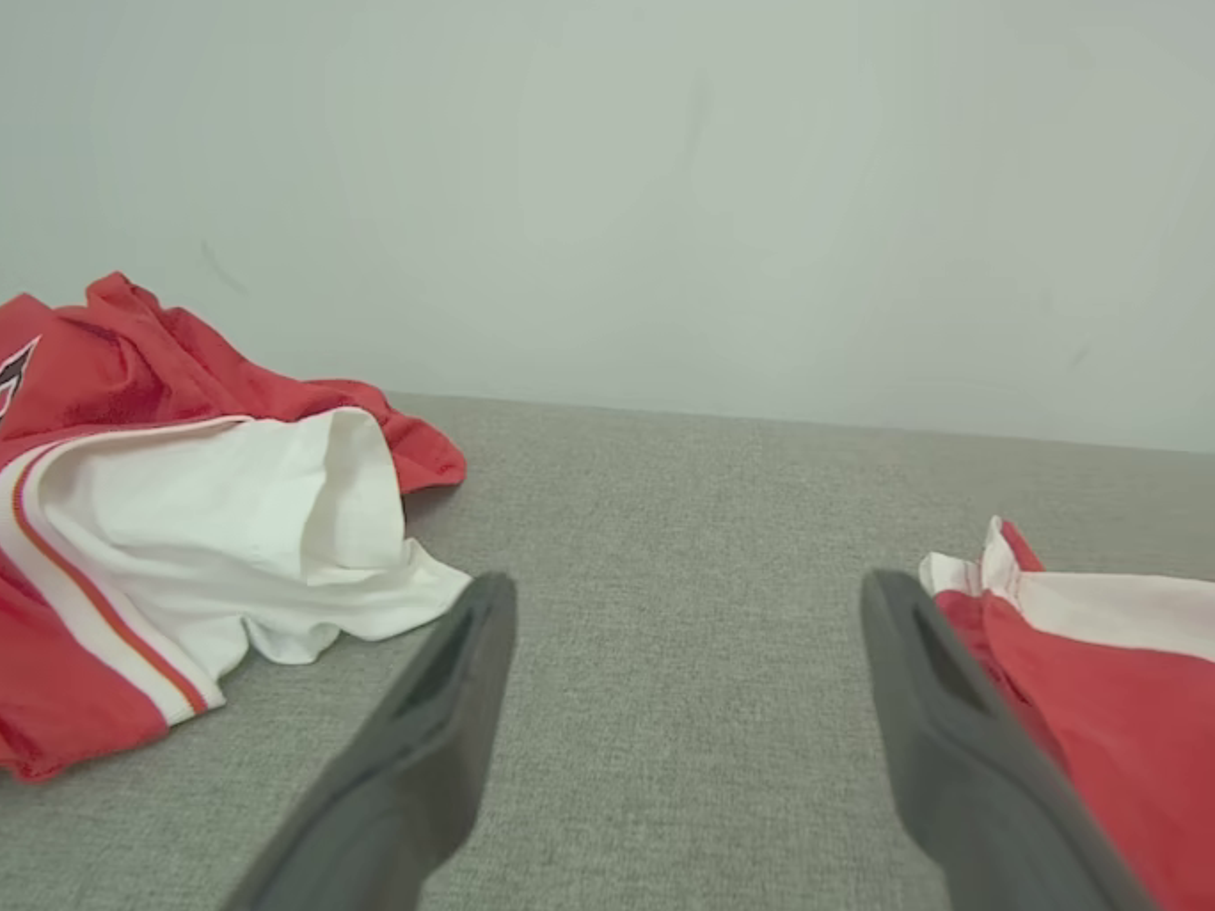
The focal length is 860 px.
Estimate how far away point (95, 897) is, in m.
0.192
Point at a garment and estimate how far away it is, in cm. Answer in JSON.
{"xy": [57, 512], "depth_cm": 22.8}
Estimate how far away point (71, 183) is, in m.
0.547
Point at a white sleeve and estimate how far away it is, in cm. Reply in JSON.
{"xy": [222, 515], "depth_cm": 23.2}
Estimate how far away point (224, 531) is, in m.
0.229
